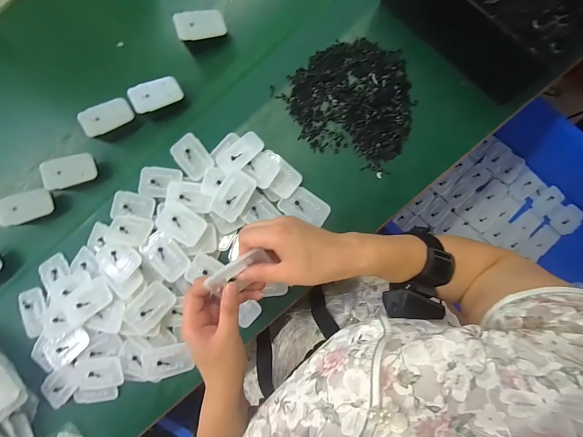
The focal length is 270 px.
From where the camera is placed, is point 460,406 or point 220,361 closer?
point 460,406

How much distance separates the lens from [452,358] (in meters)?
0.194

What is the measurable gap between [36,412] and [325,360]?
0.441m

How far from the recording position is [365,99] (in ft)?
1.256

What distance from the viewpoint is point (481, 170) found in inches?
26.04

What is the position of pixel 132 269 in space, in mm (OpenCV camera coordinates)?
(-219, 70, 374)

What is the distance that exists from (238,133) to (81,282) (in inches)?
12.27

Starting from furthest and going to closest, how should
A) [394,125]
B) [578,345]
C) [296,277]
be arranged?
[394,125]
[296,277]
[578,345]

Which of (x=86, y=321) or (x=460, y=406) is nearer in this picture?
(x=460, y=406)

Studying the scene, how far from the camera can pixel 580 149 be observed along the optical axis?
54.3cm

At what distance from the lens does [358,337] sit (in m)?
0.247

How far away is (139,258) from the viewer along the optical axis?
377mm

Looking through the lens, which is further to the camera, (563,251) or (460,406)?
(563,251)

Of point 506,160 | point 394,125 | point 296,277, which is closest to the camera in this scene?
point 296,277

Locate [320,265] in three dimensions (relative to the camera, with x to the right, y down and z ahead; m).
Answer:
(0.026, 0.043, 0.248)

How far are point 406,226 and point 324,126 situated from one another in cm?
38.1

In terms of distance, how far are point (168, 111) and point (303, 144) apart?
210 mm

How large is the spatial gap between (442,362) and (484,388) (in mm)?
34

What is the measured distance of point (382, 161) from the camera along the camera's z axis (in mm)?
384

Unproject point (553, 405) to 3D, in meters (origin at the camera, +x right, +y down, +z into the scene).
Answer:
(0.133, 0.095, 0.137)

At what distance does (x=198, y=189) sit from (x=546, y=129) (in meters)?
0.689

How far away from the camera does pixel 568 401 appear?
0.439 ft

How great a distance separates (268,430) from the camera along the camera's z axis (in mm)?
234
